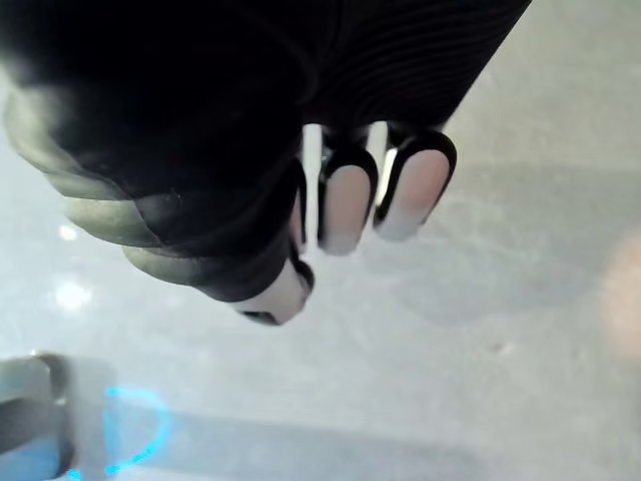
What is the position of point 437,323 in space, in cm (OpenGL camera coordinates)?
(7.4, -4.2, -17.9)

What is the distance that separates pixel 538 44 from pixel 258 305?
0.241 metres

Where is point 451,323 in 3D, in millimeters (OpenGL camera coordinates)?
(82, -42, -178)

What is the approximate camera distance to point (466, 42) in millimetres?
68

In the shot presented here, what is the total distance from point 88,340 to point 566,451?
300 mm

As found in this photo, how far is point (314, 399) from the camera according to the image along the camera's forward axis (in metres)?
0.182

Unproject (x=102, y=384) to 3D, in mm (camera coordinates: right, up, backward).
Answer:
(-139, -88, -202)

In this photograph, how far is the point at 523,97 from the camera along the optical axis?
7.41 inches

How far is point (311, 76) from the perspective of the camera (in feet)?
0.201

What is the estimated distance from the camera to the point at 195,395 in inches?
7.56

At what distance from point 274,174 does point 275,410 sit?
16.5 centimetres

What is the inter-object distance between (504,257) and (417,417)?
0.350 ft

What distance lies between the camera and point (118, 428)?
196 millimetres

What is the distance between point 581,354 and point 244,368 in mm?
195

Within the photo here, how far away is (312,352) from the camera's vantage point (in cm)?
18.6

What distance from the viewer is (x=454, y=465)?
0.555 ft

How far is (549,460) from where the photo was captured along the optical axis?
0.163 metres

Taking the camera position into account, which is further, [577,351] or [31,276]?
[31,276]

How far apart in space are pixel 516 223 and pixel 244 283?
0.572ft
